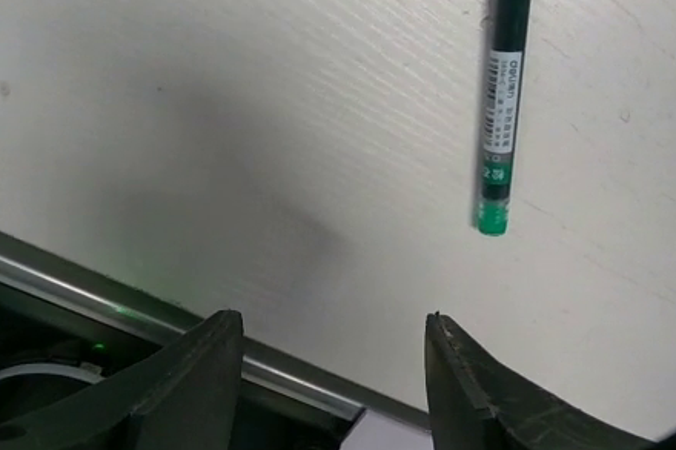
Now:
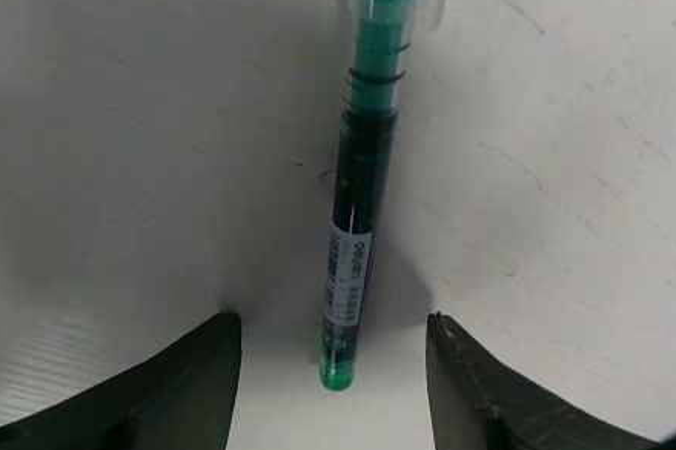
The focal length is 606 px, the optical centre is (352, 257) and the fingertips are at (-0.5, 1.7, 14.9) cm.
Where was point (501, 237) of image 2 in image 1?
[614, 79]
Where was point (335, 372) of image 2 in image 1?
[493, 213]
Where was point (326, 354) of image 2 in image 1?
[486, 190]
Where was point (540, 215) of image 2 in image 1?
[642, 56]
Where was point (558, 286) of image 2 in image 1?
[665, 131]
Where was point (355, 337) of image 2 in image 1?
[510, 168]
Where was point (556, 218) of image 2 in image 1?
[655, 59]
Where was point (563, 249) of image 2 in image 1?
[664, 91]
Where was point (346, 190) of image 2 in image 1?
[501, 16]
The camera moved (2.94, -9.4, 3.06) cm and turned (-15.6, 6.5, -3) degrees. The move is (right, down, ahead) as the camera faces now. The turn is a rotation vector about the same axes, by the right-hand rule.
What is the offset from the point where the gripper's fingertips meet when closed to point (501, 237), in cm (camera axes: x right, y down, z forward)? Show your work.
In image 1: (614, 79)
Lens distortion: small
With the camera's turn undone = (614, 79) rotated by (15.6, -6.5, 3) degrees = (576, -93)
Shift in y = -93 − 237 = -330 px
Pixels from centre = -93 − 257 = -350 px
Depth = (focal length × move down − pixels from centre × move ahead) ÷ shift = (606 × (-9.4) − (-350) × 3.06) ÷ (-330) = (-5696.4 − (-1071)) ÷ (-330) = -4625.4 ÷ (-330) = 14.0 cm
Right of the camera = (x − centre x) × depth ÷ focal length = (501 − 352) × 14.0 ÷ 606 = 3.4 cm
Down from the camera = (y − centre y) × depth ÷ focal length = (237 − 257) × 14.0 ÷ 606 = -0.5 cm
From the fingertips = (right, down, depth) − fingertips = (3.4, -0.5, 14.0) − (-0.5, 1.7, 14.9) = (3.9, -2.2, -0.9) cm
Between the fingers? no
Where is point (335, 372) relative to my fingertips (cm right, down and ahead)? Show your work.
In image 1: (493, 213)
Lens distortion: small
With the camera's turn undone = (493, 213) rotated by (15.6, -6.5, 3) degrees = (434, 48)
Shift in y = 48 − 372 = -324 px
Pixels from centre = 48 − 257 = -209 px
Depth = (focal length × move down − pixels from centre × move ahead) ÷ shift = (606 × (-9.4) − (-209) × 3.06) ÷ (-324) = (-5696.4 − (-639.54)) ÷ (-324) = -5056.86 ÷ (-324) = 15.6 cm
Right of the camera = (x − centre x) × depth ÷ focal length = (335 − 352) × 15.6 ÷ 606 = -0.4 cm
Down from the camera = (y − centre y) × depth ÷ focal length = (372 − 257) × 15.6 ÷ 606 = 3.0 cm
From the fingertips = (right, down, depth) − fingertips = (-0.4, 3.0, 15.6) − (-0.5, 1.7, 14.9) = (0.1, 1.3, 0.7) cm
Between the fingers? maybe
